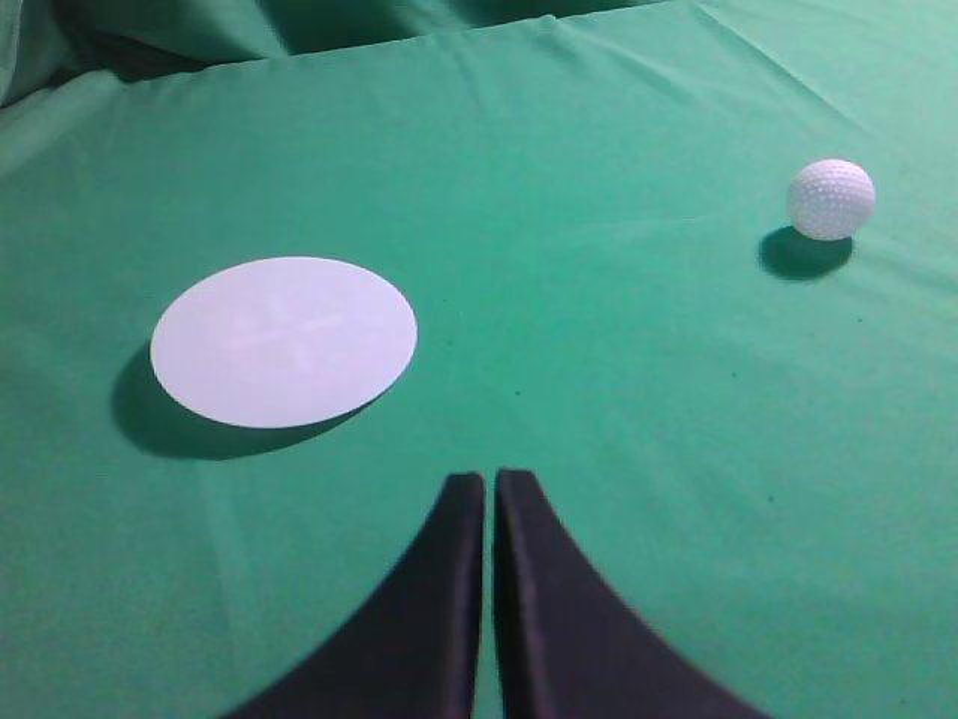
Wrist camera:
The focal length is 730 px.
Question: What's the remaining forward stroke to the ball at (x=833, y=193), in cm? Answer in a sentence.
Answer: In the pointing direction, the distance still to close between the jaws and the ball at (x=833, y=193) is 25.5 centimetres.

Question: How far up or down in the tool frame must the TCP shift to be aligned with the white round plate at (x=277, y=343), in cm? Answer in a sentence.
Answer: The up/down offset of the white round plate at (x=277, y=343) from the tool axis, in the end effector's frame, is 5.4 centimetres down.

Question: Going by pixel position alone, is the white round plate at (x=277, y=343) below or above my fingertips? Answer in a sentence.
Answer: The white round plate at (x=277, y=343) appears above the fingertips in the photo.

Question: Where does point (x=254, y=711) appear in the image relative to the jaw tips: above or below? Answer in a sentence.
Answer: Point (x=254, y=711) appears below the jaw tips in the image.

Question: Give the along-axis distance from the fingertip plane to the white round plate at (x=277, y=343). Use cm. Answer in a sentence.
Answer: The axial distance from the jaws to the white round plate at (x=277, y=343) is 21.6 centimetres.

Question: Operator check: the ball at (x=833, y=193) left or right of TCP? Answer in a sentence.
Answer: Relative to my fingers, the ball at (x=833, y=193) is on my right.

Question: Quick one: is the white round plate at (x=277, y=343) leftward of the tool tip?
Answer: Yes

